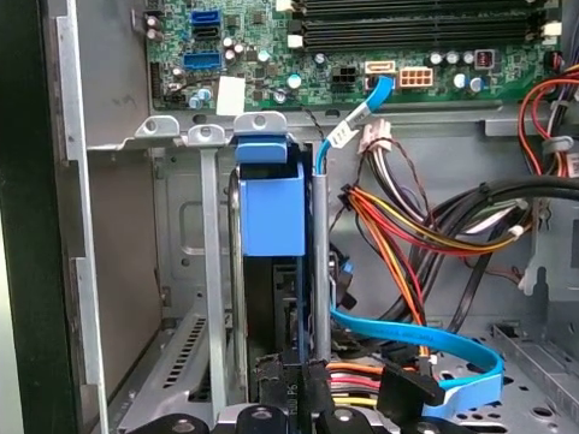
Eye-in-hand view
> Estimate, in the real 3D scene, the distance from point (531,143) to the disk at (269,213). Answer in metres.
The 3D distance between point (531,143) and the disk at (269,213) comes to 0.213 m.
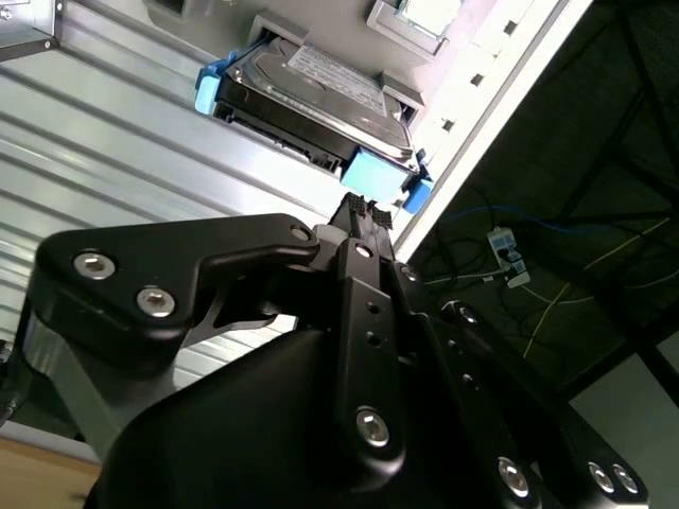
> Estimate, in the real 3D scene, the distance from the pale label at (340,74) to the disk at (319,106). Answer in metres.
The 3D distance between the pale label at (340,74) and the disk at (319,106) comes to 0.080 m.
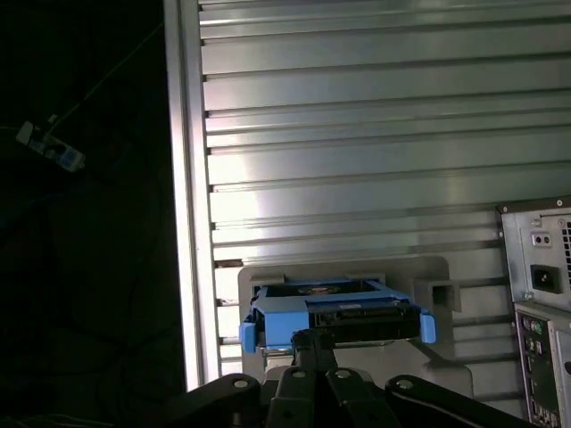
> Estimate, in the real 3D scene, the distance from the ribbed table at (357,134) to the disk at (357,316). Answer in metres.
The 3D distance between the ribbed table at (357,134) and the disk at (357,316) comes to 0.220 m.
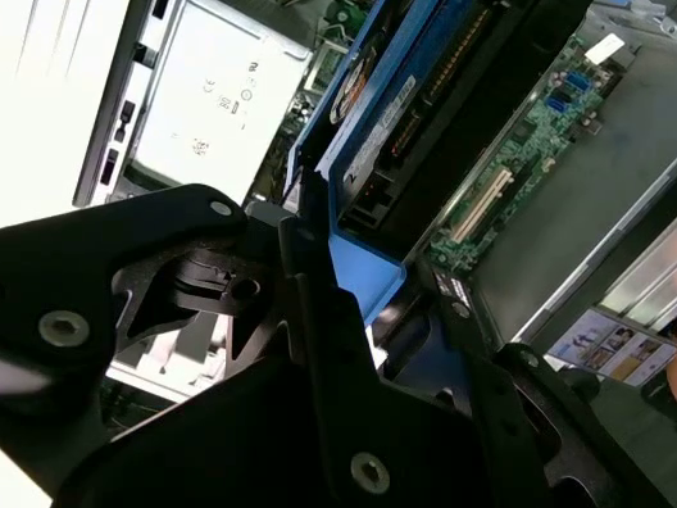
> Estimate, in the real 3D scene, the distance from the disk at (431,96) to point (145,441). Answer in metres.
The 3D distance between the disk at (431,96) and point (145,441) comes to 0.095 m.
